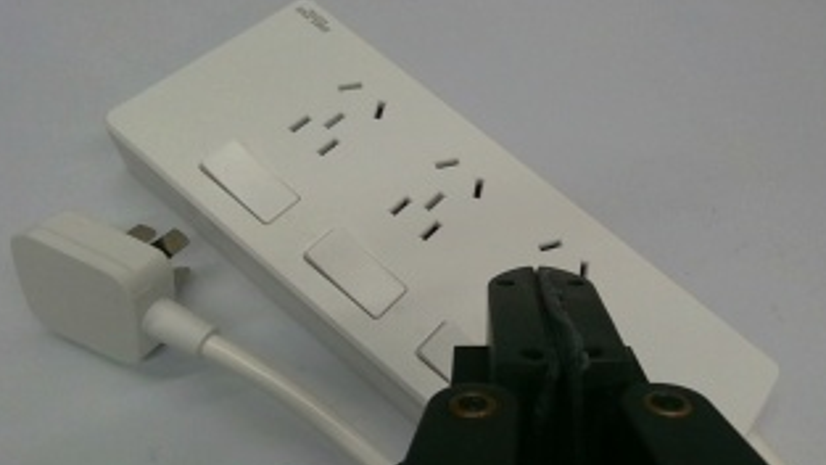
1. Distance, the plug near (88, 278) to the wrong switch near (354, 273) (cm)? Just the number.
6.7
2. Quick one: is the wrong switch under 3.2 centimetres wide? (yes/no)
Yes
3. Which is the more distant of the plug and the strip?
strip
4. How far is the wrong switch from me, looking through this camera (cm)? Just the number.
16.8
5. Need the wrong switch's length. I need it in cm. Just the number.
2.9
